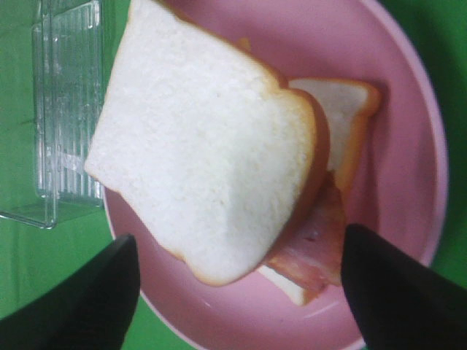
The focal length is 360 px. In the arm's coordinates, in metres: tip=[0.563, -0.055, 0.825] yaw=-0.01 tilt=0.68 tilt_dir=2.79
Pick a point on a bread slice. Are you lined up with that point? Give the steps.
Bread slice: pixel (214, 151)
Where the gripper would land if it went straight down: (282, 230)
Offset right in the image ≈ -0.035 m
Offset up in the image ≈ 0.029 m
Image right, in the arm's axes = (cos(yaw), sin(yaw)) = (cos(-0.01), sin(-0.01)) = (1.000, -0.010)
Image up, in the arm's axes = (-sin(yaw), cos(yaw)) = (0.010, 1.000)
Move = offset right × image right + offset up × image up = -0.035 × (1.000, -0.010) + 0.029 × (0.010, 1.000) = (-0.035, 0.029) m
New position = tip + move = (0.563, -0.055) + (-0.035, 0.029) = (0.528, -0.026) m
Distance to move = √((-0.035)² + 0.029²) = 0.045 m
Lined up (within 0.02 m)? 0.045 ≥ 0.02, so no
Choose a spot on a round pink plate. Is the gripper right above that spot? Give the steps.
Round pink plate: pixel (309, 38)
Where the gripper would land if it went straight down: (282, 230)
Offset right in the image ≈ -0.015 m (as if seen from straight overhead; perspective puts the point's pixel right of the landing spot)
Offset up in the image ≈ 0.083 m
Image right, in the arm's axes = (cos(yaw), sin(yaw)) = (cos(-0.01), sin(-0.01)) = (1.000, -0.010)
Image up, in the arm's axes = (-sin(yaw), cos(yaw)) = (0.010, 1.000)
Move = offset right × image right + offset up × image up = -0.015 × (1.000, -0.010) + 0.083 × (0.010, 1.000) = (-0.014, 0.083) m
New position = tip + move = (0.563, -0.055) + (-0.014, 0.083) = (0.549, 0.028) m
Distance to move = √((-0.014)² + 0.083²) = 0.084 m
Lined up (within 0.02 m)? 0.084 ≥ 0.02, so no
